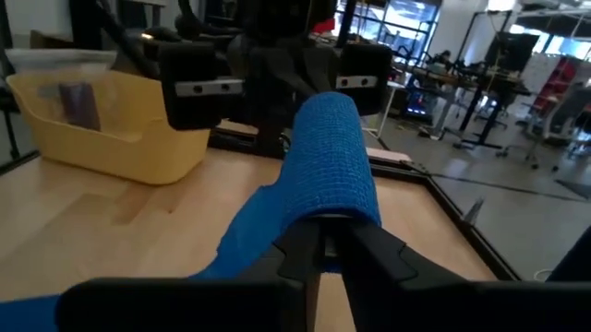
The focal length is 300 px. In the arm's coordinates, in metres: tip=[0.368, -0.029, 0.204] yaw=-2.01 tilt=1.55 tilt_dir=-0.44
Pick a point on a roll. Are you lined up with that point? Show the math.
Roll: at (329, 147)
Going straight down, the gripper lands at: (327, 218)
Gap right in the image ≈ -0.004 m
Gap up in the image ≈ 0.014 m
Image right, in the arm's axes = (cos(yaw), sin(yaw)) = (cos(-2.01), sin(-2.01)) = (-0.425, -0.905)
Image up, in the arm's axes = (-sin(yaw), cos(yaw)) = (0.905, -0.425)
Move = gap right × image right + gap up × image up = -0.004 × (-0.425, -0.905) + 0.014 × (0.905, -0.425) = (0.014, -0.002) m
Target = tip + move = (0.368, -0.029) + (0.014, -0.002) = (0.382, -0.031) m
Length of the move = √(0.014² + (-0.002)²) = 0.014 m
Lined up (within 0.02 m)? 0.014 < 0.02, so yes
